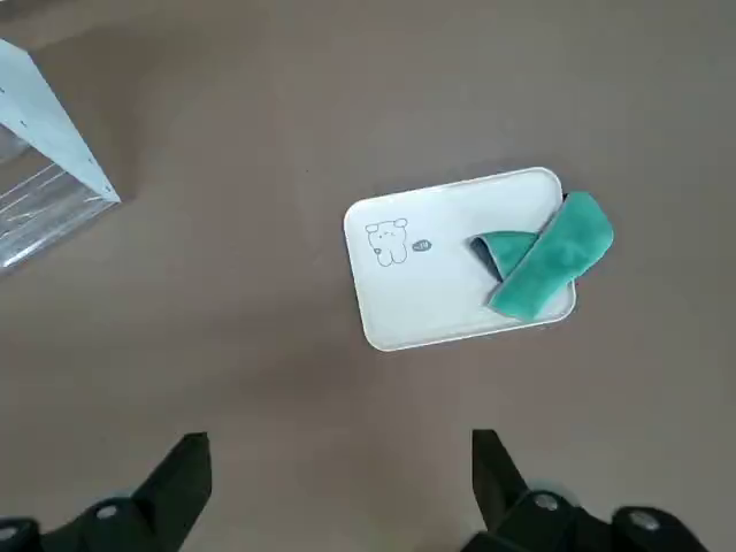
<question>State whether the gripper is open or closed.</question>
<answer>It is open.</answer>
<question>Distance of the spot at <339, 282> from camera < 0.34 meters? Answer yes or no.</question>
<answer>No.</answer>
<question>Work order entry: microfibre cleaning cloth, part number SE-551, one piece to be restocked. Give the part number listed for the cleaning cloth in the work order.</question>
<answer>The part number listed for the cleaning cloth is SE-551.</answer>
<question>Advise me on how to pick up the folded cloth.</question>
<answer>Pinch the soft cloth by its raised fold and lift it straight up so nothing beneath it is dragged along.</answer>
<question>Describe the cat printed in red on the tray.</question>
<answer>The line drawing on the tray is in a dark outline rather than red, and it looks more like a floppy-eared dog or bear than a cat.</answer>
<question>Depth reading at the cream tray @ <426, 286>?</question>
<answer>0.646 meters.</answer>
